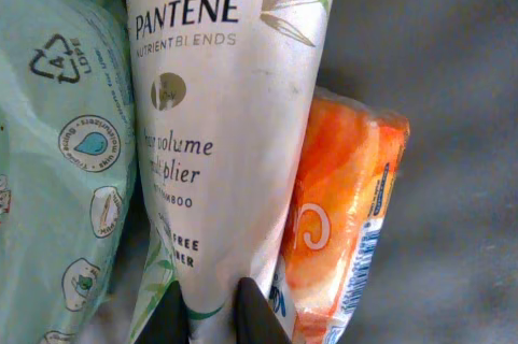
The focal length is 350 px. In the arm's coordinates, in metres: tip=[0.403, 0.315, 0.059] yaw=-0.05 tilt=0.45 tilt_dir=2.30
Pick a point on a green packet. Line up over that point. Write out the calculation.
Green packet: pixel (69, 57)
Going straight down, the gripper lands at: (214, 298)
Error right in the picture ~ -0.039 m
Error up in the picture ~ 0.064 m
Picture right, in the arm's axes = (cos(yaw), sin(yaw)) = (cos(-0.05), sin(-0.05)) = (0.999, -0.050)
Picture up, in the arm's axes = (-sin(yaw), cos(yaw)) = (0.050, 0.999)
Move = error right * picture right + error up * picture up = -0.039 * (0.999, -0.050) + 0.064 * (0.050, 0.999) = (-0.036, 0.066) m
Target = tip + move = (0.403, 0.315) + (-0.036, 0.066) = (0.367, 0.381) m
Distance to move = sqrt((-0.036)**2 + 0.066**2) = 0.075 m
Lined up before the move (within 0.02 m)? 0.075 >= 0.02, so no
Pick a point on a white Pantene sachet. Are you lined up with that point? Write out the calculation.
White Pantene sachet: pixel (227, 36)
Going straight down, the gripper lands at: (214, 298)
Error right in the picture ~ 0.005 m
Error up in the picture ~ 0.066 m
Picture right, in the arm's axes = (cos(yaw), sin(yaw)) = (cos(-0.05), sin(-0.05)) = (0.999, -0.050)
Picture up, in the arm's axes = (-sin(yaw), cos(yaw)) = (0.050, 0.999)
Move = error right * picture right + error up * picture up = 0.005 * (0.999, -0.050) + 0.066 * (0.050, 0.999) = (0.008, 0.066) m
Target = tip + move = (0.403, 0.315) + (0.008, 0.066) = (0.411, 0.381) m
Distance to move = sqrt(0.008**2 + 0.066**2) = 0.066 m
Lined up (within 0.02 m)? 0.066 >= 0.02, so no
